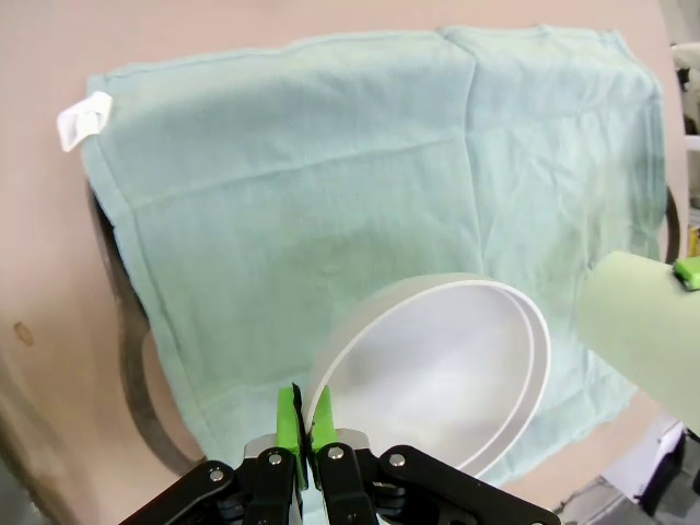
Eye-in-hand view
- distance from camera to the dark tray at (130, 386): 17 centimetres.
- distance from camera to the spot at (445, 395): 17 centimetres.
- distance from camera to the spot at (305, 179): 19 centimetres.
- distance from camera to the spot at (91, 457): 21 centimetres.
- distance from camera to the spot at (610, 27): 23 centimetres.
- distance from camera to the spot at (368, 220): 21 centimetres.
